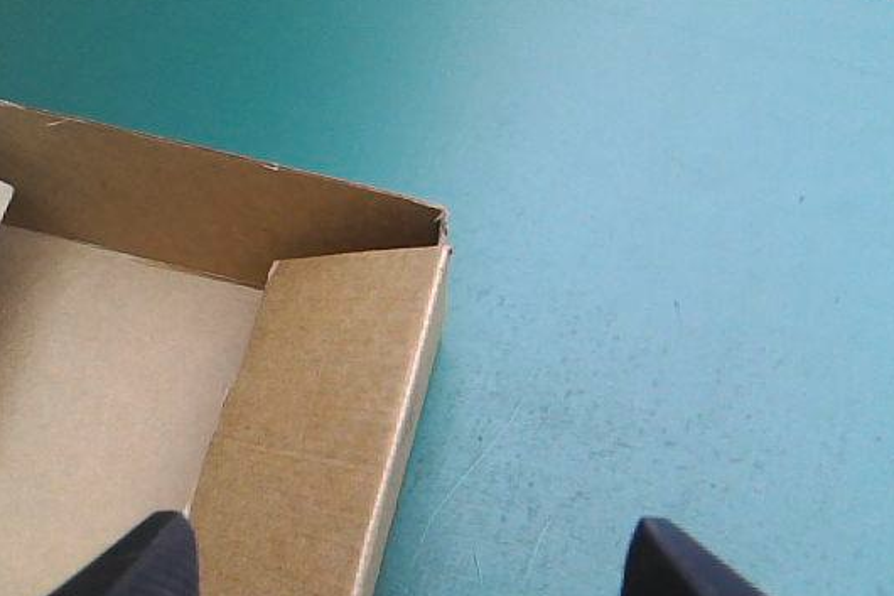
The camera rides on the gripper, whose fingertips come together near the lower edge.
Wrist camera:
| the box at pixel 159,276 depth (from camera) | 0.42 m. |
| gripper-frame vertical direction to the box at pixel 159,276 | Down. |
